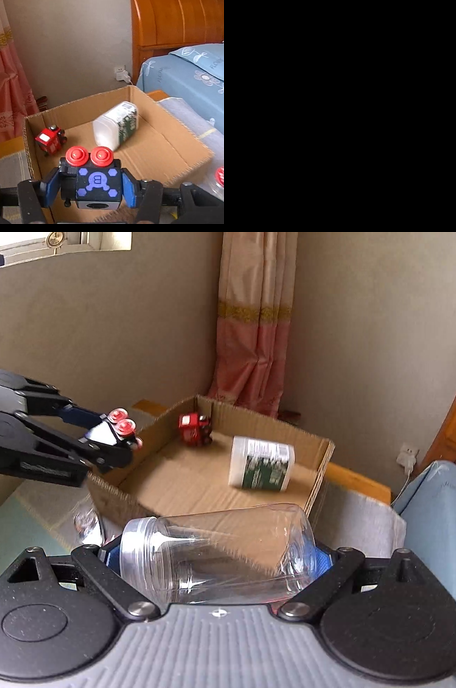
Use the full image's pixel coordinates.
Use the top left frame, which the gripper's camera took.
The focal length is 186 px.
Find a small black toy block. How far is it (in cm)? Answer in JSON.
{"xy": [98, 188], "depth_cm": 12.8}
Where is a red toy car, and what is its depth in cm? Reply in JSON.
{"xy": [50, 140], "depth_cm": 30.9}
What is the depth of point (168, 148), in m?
0.32
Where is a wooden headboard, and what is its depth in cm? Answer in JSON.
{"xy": [180, 10], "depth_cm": 92.4}
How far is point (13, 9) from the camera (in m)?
0.77
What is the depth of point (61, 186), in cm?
13.6
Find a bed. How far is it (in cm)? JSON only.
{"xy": [180, 80], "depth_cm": 79.4}
